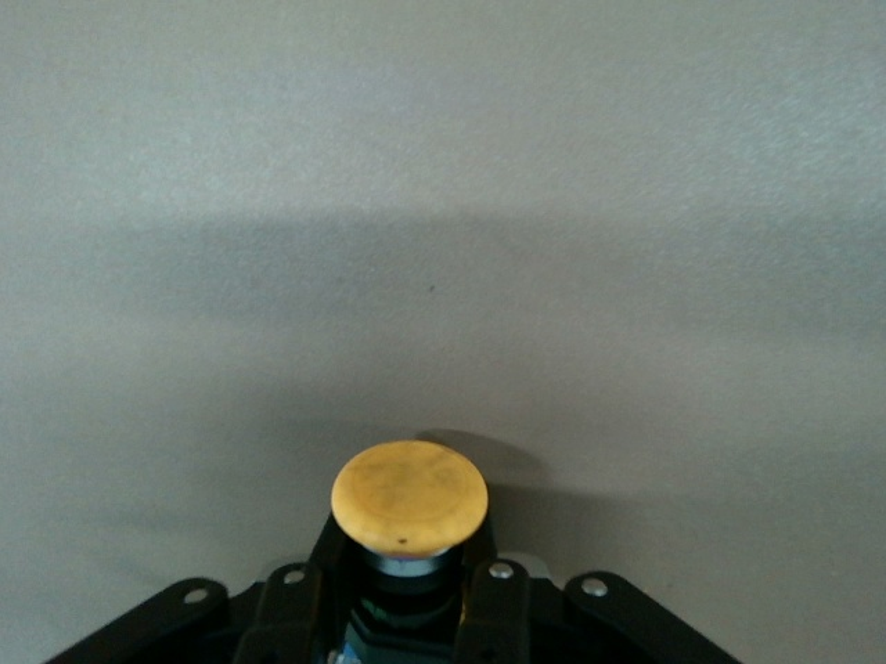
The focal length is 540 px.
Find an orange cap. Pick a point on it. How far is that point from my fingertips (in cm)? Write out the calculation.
Where the fingertips would meet: at (411, 529), depth: about 16.4 cm
Orange cap: at (407, 498), depth: about 12.9 cm
Forward = object depth - fingertip depth = 12.9 - 16.4 = -3.5 cm
Right of the fingertips: about 0.1 cm
Down from the fingertips: about -2.0 cm
Straight-line distance = sqrt(forward^2 + right^2 + down^2) = sqrt((-3.5)^2 + 0.1^2 + (-2.0)^2) = 4.0 cm
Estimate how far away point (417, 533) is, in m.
0.12
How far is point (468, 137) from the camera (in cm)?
13.5
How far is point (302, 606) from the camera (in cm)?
10.5
